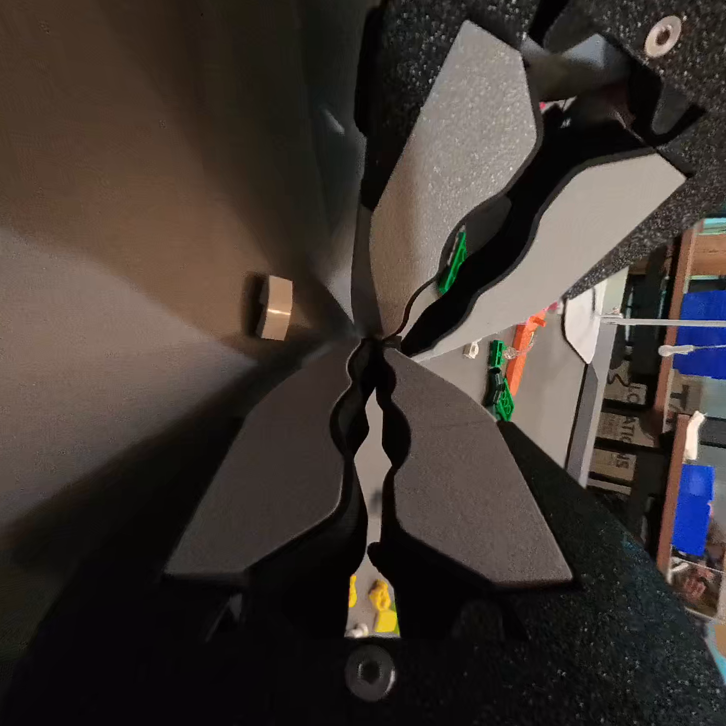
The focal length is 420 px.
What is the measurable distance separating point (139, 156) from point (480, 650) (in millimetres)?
106

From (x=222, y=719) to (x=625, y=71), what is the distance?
137 millimetres

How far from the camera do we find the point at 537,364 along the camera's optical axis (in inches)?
13.05

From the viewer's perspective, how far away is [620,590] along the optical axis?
0.195 ft

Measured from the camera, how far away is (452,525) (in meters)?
0.070

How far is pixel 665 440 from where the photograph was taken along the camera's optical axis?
1592 mm

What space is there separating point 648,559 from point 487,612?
2.9 centimetres

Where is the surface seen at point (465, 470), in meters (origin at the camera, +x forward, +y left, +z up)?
(0.080, -0.020, -0.021)

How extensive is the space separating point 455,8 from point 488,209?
6.3cm

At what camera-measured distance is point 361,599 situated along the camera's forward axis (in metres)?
0.170

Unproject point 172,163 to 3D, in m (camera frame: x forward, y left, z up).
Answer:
(0.095, 0.041, 0.043)

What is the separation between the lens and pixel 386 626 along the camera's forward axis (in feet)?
0.592

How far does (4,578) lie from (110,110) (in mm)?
90

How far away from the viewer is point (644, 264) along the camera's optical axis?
99.75 inches

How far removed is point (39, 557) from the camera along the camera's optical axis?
8.1cm

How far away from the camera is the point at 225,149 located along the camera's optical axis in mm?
105

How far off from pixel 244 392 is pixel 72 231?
5.2 centimetres

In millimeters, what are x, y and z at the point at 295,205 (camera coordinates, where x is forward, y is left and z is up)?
(123, 19, 44)
